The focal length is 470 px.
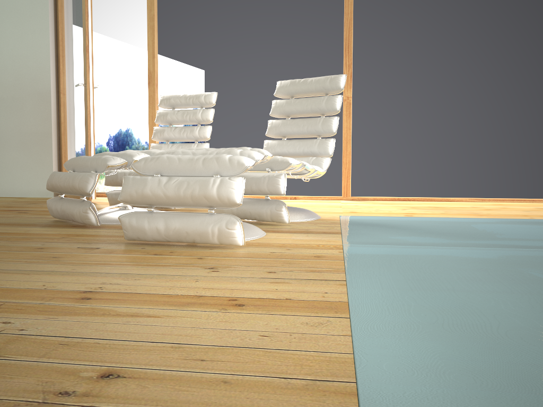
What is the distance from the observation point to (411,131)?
14.1 ft

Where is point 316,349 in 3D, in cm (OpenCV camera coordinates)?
(9, 31, 92)

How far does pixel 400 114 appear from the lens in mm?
4296

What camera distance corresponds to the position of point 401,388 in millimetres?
762

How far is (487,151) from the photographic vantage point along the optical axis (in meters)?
4.22

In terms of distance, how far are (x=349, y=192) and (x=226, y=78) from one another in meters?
1.59

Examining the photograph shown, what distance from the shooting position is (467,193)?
4.26 metres

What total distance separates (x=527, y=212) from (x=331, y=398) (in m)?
3.17

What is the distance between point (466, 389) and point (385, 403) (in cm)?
15

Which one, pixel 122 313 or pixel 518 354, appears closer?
pixel 518 354

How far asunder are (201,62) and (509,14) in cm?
280

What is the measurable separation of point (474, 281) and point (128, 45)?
83.9 feet

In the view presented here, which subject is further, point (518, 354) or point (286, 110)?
point (286, 110)

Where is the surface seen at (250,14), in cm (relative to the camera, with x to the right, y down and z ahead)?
(-20, -165, 442)

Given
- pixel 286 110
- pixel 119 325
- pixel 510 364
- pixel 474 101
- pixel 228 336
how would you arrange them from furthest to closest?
pixel 474 101
pixel 286 110
pixel 119 325
pixel 228 336
pixel 510 364

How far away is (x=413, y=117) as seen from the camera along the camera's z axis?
4.28m

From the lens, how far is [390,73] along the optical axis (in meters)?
4.29

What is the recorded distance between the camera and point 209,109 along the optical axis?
13.3ft

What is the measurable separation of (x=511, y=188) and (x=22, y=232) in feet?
12.7

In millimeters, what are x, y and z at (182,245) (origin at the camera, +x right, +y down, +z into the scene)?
(-385, 244, 2040)

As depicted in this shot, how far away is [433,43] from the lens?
13.9 feet

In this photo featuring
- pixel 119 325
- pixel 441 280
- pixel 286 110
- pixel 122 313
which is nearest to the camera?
pixel 119 325

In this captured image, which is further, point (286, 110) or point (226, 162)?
point (286, 110)
